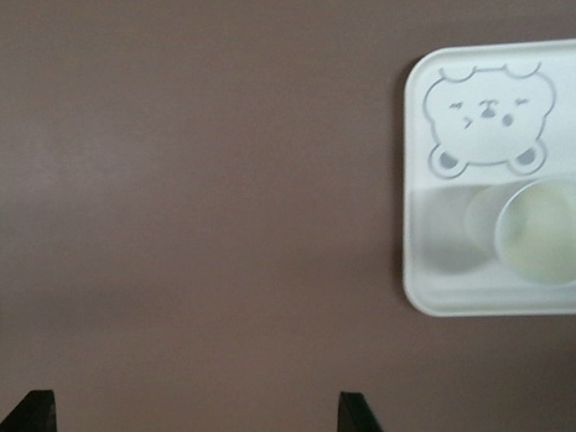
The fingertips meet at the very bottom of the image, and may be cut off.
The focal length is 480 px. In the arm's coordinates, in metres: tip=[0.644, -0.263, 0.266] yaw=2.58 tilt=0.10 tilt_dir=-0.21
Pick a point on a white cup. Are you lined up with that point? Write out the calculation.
White cup: pixel (549, 228)
Where the gripper would land: (243, 268)
Gap right in the picture ≈ 0.259 m
Gap up in the picture ≈ 0.034 m
Picture right, in the arm's axes = (cos(yaw), sin(yaw)) = (cos(2.58), sin(2.58)) = (-0.846, 0.533)
Picture up, in the arm's axes = (-sin(yaw), cos(yaw)) = (-0.533, -0.846)
Move = gap right * picture right + gap up * picture up = 0.259 * (-0.846, 0.533) + 0.034 * (-0.533, -0.846) = (-0.237, 0.109) m
Target = tip + move = (0.644, -0.263) + (-0.237, 0.109) = (0.407, -0.154) m
Length of the move = sqrt((-0.237)^2 + 0.109^2) = 0.261 m
Lined up (within 0.02 m)? 0.261 >= 0.02, so no
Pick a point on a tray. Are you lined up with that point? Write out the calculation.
Tray: pixel (510, 113)
Where the gripper would land: (243, 268)
Gap right in the picture ≈ 0.222 m
Gap up in the picture ≈ 0.130 m
Picture right, in the arm's axes = (cos(yaw), sin(yaw)) = (cos(2.58), sin(2.58)) = (-0.846, 0.533)
Picture up, in the arm's axes = (-sin(yaw), cos(yaw)) = (-0.533, -0.846)
Move = gap right * picture right + gap up * picture up = 0.222 * (-0.846, 0.533) + 0.130 * (-0.533, -0.846) = (-0.257, 0.008) m
Target = tip + move = (0.644, -0.263) + (-0.257, 0.008) = (0.387, -0.255) m
Length of the move = sqrt((-0.257)^2 + 0.008^2) = 0.257 m
Lined up (within 0.02 m)? 0.257 >= 0.02, so no
